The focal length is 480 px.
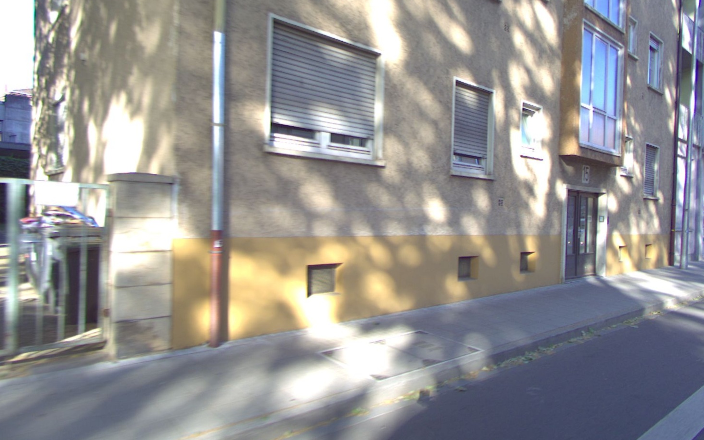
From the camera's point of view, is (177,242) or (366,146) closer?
(177,242)

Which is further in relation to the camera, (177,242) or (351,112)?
(351,112)

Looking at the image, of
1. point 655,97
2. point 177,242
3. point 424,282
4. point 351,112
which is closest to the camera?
point 177,242

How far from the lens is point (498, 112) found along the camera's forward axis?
829 cm

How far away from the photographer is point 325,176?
5.82 metres

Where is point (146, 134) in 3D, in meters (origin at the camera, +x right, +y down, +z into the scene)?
(-2.30, -0.92, 5.27)

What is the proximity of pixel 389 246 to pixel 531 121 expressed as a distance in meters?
4.68

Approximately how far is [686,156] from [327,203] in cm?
1548

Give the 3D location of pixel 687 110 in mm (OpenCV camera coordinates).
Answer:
(10680, -3349, 15309)

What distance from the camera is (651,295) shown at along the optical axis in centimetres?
881

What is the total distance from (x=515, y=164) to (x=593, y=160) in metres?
3.28

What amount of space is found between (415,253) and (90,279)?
14.0 ft

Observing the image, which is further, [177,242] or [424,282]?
[424,282]

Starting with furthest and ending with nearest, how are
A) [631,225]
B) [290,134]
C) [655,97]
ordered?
[655,97]
[631,225]
[290,134]

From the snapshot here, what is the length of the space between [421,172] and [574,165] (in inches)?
197

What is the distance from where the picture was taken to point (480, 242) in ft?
26.4

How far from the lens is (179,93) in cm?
458

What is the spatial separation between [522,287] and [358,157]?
465 centimetres

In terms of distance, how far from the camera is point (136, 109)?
5.54 m

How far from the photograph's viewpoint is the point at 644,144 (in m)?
12.9

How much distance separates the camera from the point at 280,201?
17.7 ft

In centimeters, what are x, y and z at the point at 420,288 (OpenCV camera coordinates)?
(100, 97, 703)

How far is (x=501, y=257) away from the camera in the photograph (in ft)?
27.7
